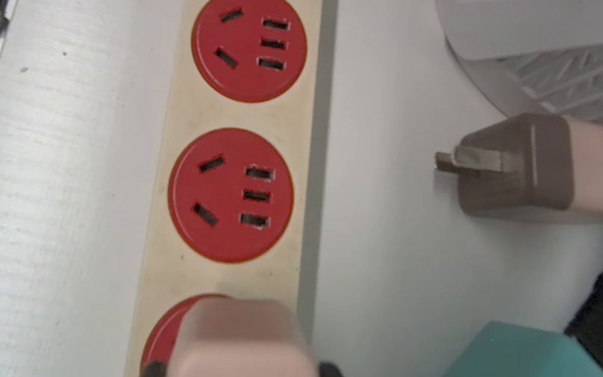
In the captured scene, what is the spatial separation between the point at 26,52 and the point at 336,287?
13.5cm

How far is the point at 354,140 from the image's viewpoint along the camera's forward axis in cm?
18.9

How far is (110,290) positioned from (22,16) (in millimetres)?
97

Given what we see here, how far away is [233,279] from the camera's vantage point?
0.147m

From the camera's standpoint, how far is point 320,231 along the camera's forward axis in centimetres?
18.3

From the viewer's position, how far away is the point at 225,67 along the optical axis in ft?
0.500

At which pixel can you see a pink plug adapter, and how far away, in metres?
(233, 351), 0.079 metres

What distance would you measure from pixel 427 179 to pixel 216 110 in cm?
8.5

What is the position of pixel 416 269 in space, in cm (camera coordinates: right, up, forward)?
(3.9, -2.4, 18.9)

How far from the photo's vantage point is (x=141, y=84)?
0.572ft

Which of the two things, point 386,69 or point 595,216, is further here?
point 386,69

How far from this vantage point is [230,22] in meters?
0.154

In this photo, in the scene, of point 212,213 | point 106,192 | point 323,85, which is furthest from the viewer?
point 323,85

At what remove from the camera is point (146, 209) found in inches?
6.74

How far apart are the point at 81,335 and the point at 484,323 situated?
136mm

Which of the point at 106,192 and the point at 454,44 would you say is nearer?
the point at 106,192

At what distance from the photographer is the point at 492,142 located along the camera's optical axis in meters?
0.173

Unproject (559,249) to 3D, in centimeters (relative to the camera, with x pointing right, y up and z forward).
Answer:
(9.2, -1.8, 20.1)

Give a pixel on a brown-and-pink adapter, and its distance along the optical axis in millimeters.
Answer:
[559, 177], 160 millimeters
